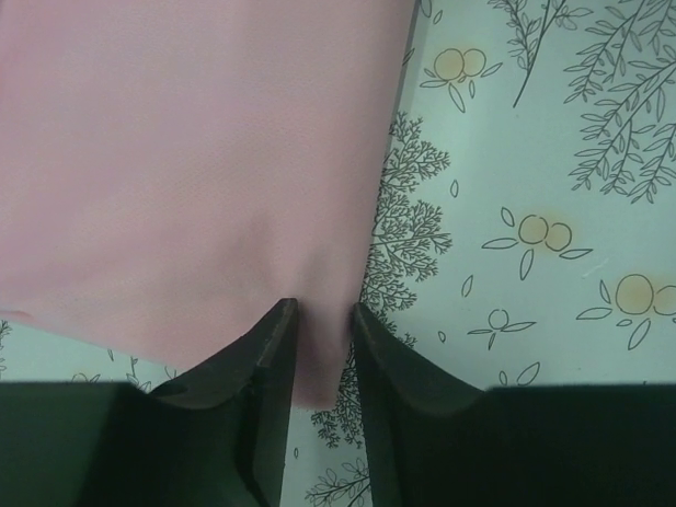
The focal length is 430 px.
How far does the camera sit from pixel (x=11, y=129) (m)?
0.167 meters.
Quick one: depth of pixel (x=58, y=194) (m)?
0.165 meters.
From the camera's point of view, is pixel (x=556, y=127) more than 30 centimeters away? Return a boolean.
False
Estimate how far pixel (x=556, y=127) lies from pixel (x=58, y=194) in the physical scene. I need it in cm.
18.2 centimeters.
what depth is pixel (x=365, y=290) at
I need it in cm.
15.2 centimeters.
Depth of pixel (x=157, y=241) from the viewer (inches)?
6.3 inches.
